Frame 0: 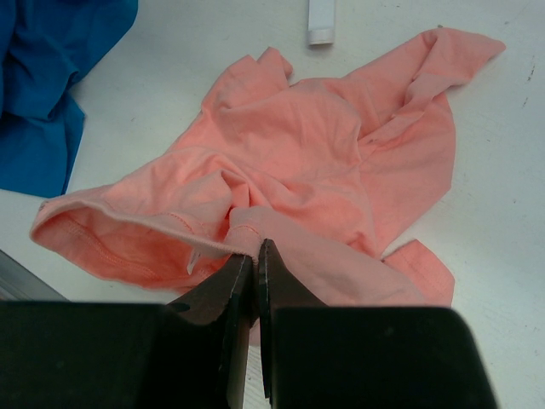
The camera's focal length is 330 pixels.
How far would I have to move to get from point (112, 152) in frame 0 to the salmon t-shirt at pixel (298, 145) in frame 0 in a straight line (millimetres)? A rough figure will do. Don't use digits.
two hundred twenty-one millimetres
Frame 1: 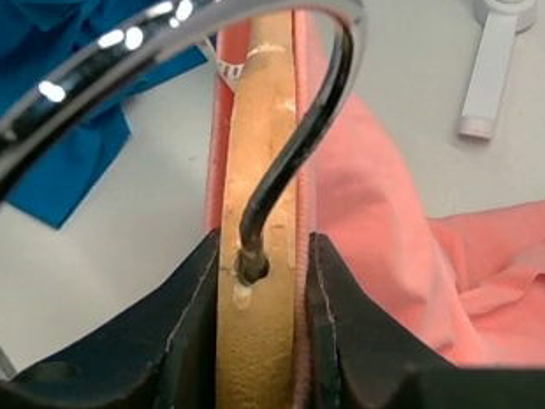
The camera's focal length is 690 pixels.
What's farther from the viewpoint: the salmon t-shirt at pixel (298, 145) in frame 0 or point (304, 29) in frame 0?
point (304, 29) in frame 0
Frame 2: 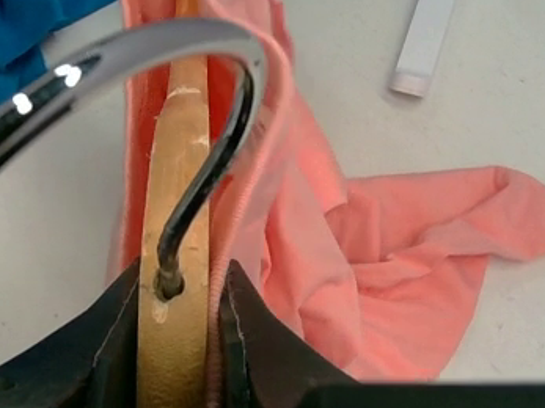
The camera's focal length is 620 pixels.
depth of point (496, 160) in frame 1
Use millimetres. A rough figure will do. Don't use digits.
five hundred eighty-two millimetres
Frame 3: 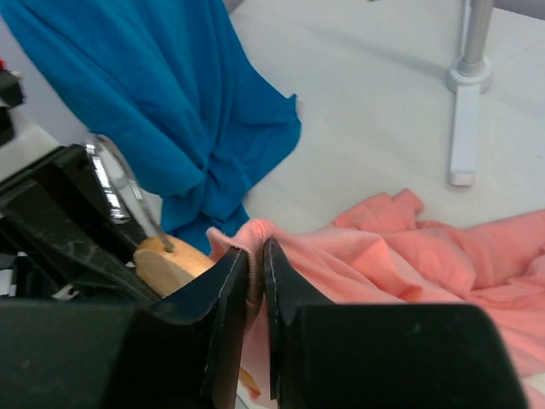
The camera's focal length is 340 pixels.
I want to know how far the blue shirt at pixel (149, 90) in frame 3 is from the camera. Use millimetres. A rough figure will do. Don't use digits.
three hundred fifty-two millimetres
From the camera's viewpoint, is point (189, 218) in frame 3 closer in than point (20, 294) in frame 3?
no
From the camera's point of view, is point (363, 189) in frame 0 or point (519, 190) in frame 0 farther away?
point (519, 190) in frame 0
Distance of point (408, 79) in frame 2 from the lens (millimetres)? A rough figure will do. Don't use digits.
five hundred millimetres
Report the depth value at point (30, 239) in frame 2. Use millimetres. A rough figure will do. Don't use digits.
four hundred fifty-six millimetres
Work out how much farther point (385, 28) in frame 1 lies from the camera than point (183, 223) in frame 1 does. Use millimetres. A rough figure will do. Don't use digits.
one hundred twenty-two millimetres
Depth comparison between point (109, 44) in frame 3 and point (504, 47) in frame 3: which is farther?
point (504, 47) in frame 3
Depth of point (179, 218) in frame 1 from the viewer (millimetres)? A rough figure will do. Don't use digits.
five hundred sixty-one millimetres
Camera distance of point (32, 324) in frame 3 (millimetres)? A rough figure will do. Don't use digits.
thirty-three millimetres
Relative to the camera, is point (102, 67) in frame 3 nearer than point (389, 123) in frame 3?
yes
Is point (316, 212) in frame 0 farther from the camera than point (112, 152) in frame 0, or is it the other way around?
point (112, 152) in frame 0
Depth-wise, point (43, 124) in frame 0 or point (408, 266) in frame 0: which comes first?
point (408, 266) in frame 0
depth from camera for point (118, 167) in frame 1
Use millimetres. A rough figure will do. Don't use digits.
five hundred ninety-two millimetres
